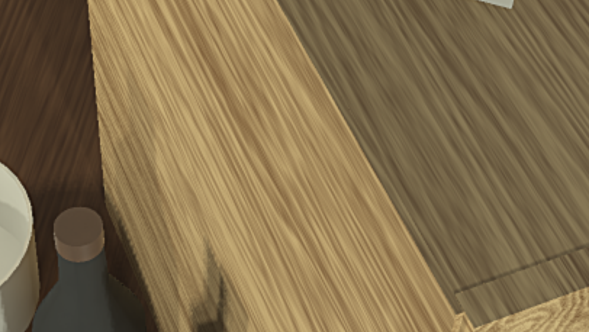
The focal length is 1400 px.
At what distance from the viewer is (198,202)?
89.2 cm

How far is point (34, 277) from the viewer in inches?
45.63

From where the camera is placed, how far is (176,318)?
1.085 m

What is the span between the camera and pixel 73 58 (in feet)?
4.467

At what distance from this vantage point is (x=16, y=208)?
3.880 ft

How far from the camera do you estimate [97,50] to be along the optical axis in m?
1.071

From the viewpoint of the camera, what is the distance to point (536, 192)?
0.561 m

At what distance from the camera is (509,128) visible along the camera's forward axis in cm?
58.1

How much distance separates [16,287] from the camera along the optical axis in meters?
1.118
